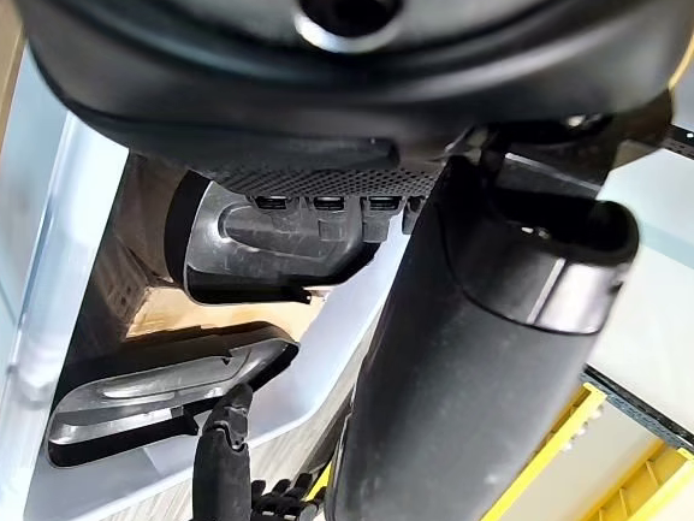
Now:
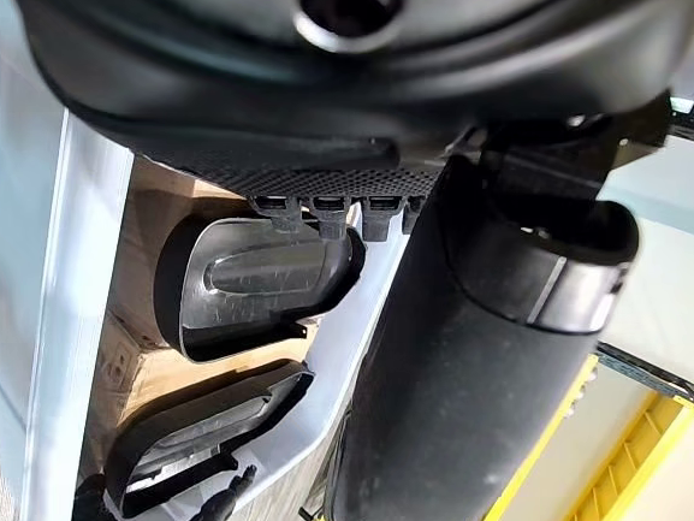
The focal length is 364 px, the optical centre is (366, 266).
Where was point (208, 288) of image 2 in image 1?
[221, 233]
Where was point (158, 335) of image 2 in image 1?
[164, 269]
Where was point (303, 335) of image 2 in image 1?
[307, 301]
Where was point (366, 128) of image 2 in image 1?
on the gripper
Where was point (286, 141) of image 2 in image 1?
on the gripper
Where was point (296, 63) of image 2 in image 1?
on the gripper
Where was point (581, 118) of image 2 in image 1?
on the gripper
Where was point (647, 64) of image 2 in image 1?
on the gripper
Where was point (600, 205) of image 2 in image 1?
on the gripper
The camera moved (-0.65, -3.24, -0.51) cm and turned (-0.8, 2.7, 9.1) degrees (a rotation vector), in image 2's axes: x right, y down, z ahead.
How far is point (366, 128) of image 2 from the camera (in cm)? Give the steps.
Match in image 1: it moves with the camera, so can't triangulate
Depth by eye ≈ 5.5 cm
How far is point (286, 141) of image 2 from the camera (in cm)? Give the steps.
Match in image 1: it moves with the camera, so can't triangulate
Depth by eye ≈ 5.9 cm
